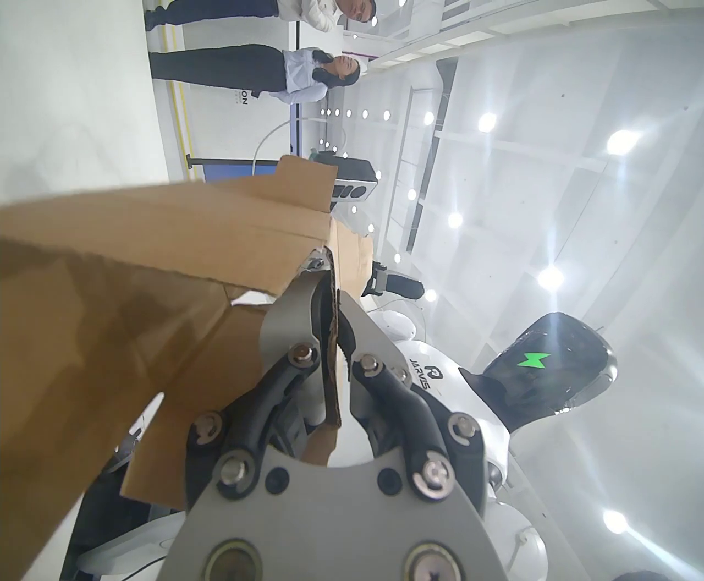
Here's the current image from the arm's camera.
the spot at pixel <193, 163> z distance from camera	252.0 centimetres
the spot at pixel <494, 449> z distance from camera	43.3 centimetres
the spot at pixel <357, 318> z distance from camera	11.1 centimetres
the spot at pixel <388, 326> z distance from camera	65.5 centimetres
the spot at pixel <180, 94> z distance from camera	222.6 centimetres
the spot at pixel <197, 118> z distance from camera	235.6 centimetres
